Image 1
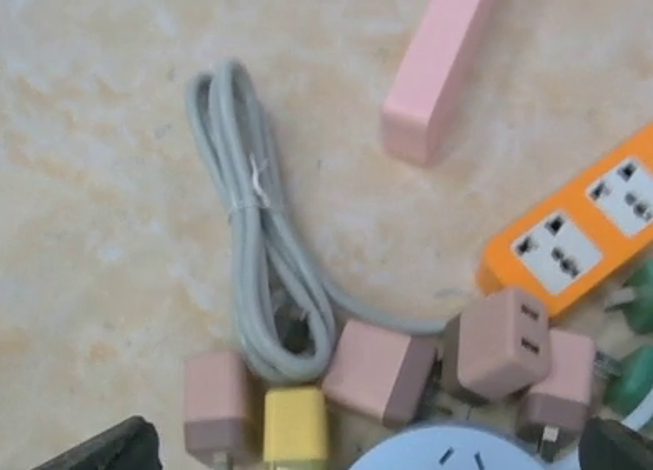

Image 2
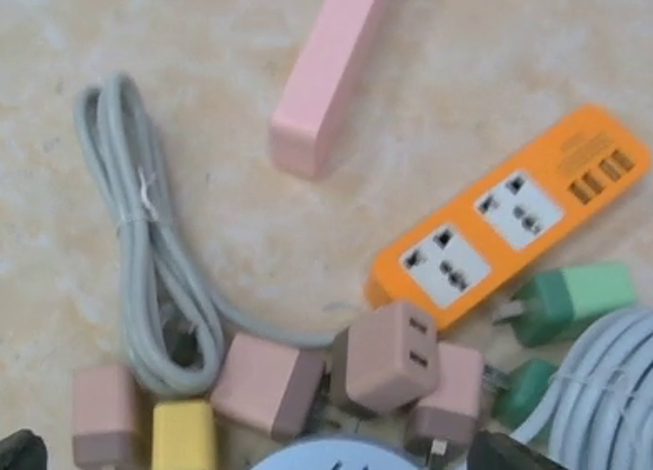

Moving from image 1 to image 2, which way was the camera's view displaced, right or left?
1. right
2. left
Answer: 1.
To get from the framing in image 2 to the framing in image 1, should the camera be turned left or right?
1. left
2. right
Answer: 1.
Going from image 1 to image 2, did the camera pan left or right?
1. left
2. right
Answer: 2.
